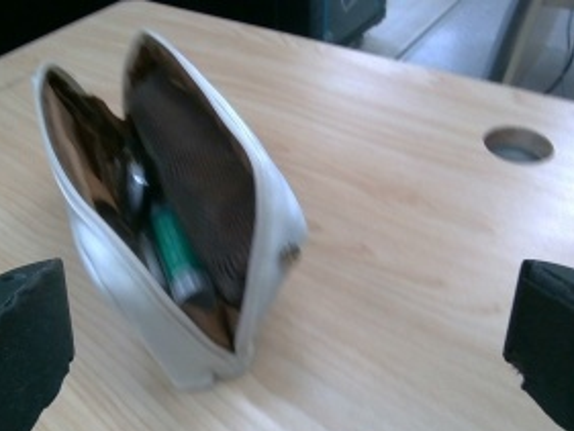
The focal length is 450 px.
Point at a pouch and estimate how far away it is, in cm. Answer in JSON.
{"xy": [186, 219], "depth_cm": 24.5}
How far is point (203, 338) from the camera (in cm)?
20.1
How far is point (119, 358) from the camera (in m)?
0.25
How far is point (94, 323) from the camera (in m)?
0.27
